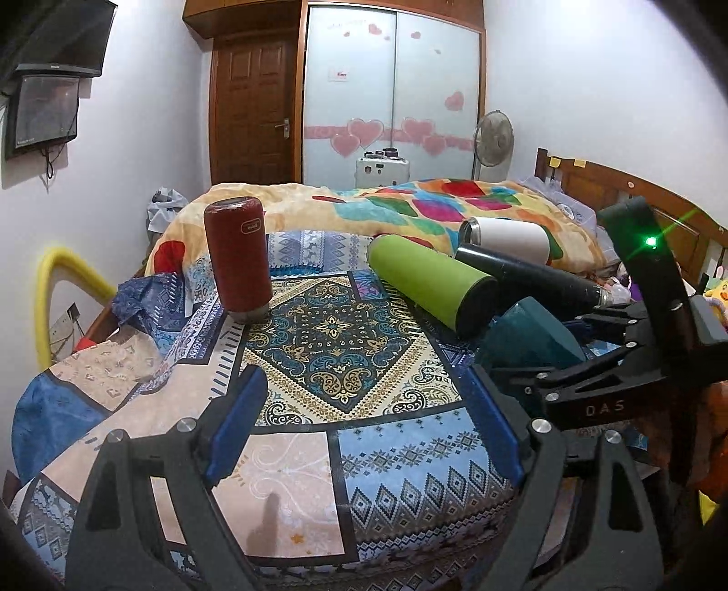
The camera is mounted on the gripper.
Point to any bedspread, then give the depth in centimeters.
(x=328, y=345), 25 cm
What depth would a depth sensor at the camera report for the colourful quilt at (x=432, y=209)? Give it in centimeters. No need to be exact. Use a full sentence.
The camera's distance to the colourful quilt at (x=432, y=209) comes out to 84 cm.
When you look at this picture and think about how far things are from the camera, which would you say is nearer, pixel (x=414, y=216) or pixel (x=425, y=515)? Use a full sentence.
When pixel (x=414, y=216) and pixel (x=425, y=515) are compared by distance to the camera, the closer is pixel (x=425, y=515).
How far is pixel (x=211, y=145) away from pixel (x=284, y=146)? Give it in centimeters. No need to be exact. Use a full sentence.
The distance from pixel (x=211, y=145) to pixel (x=284, y=146) is 75 cm.
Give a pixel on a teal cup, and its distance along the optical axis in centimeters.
(x=528, y=336), 16 cm
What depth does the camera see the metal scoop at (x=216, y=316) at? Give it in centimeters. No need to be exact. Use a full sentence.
There isn't a metal scoop in this view.
